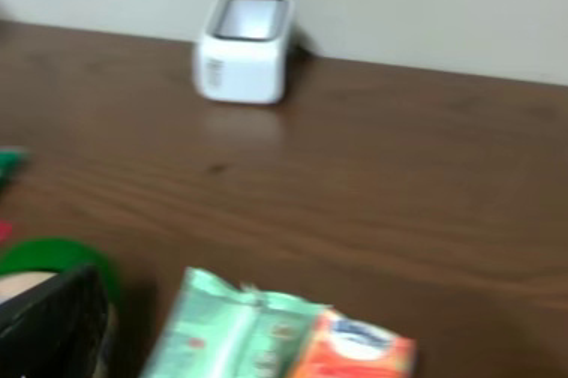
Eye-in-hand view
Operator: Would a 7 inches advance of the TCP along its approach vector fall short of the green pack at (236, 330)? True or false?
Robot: False.
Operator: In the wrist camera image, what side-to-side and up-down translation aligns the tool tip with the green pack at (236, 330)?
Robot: 2.2 inches left; 5.0 inches down.
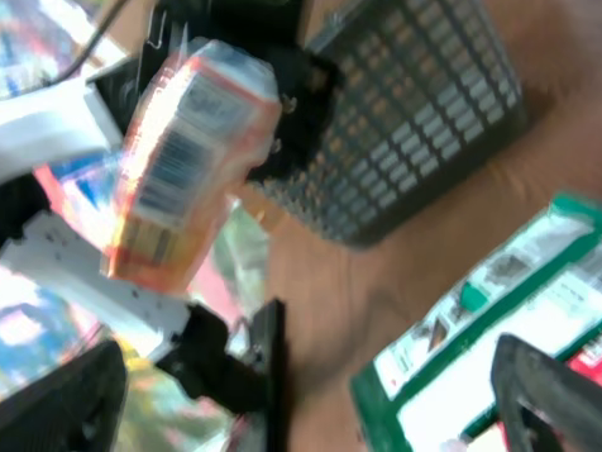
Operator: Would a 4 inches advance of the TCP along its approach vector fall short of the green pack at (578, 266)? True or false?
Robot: True.
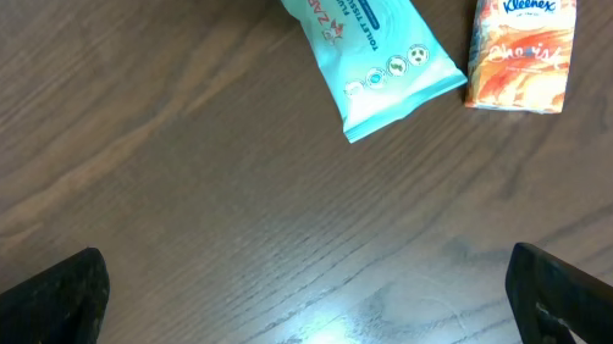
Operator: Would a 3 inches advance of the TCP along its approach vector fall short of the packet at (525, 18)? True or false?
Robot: True.
